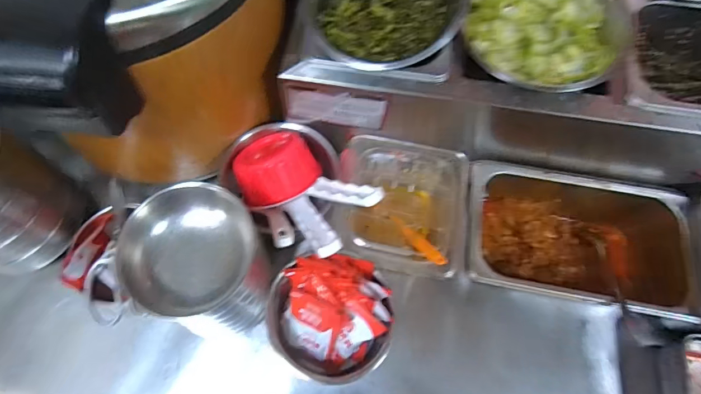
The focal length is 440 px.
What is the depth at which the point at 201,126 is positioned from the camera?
54.2 centimetres

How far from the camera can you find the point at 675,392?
1.909ft

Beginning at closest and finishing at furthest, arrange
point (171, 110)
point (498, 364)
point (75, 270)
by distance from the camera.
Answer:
point (171, 110), point (75, 270), point (498, 364)

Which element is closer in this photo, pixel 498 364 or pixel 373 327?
pixel 373 327

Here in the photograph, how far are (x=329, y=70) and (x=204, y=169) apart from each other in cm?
23.6

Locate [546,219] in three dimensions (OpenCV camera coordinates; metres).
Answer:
(0.283, 0.031, 0.684)

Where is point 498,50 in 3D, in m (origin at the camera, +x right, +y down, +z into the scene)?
(0.173, -0.176, 0.539)

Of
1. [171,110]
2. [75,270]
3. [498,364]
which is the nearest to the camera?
[171,110]

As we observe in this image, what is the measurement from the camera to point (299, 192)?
0.572 meters

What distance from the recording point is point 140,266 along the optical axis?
0.435 meters

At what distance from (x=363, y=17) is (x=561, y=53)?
23.1 centimetres

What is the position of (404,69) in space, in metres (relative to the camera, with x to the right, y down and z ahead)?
(0.059, -0.146, 0.503)

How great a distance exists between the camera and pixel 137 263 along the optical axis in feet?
1.421

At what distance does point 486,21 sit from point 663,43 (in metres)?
0.243

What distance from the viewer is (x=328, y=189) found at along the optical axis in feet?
1.816

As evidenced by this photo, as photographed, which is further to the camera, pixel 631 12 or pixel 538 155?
pixel 538 155

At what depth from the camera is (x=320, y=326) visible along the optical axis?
55.2cm

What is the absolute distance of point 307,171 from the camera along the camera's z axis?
1.876ft

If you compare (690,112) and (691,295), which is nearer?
(690,112)

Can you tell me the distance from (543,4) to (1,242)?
72.8cm

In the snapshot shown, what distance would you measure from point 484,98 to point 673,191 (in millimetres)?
283

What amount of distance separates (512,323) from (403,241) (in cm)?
18.8

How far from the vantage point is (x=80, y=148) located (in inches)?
21.84
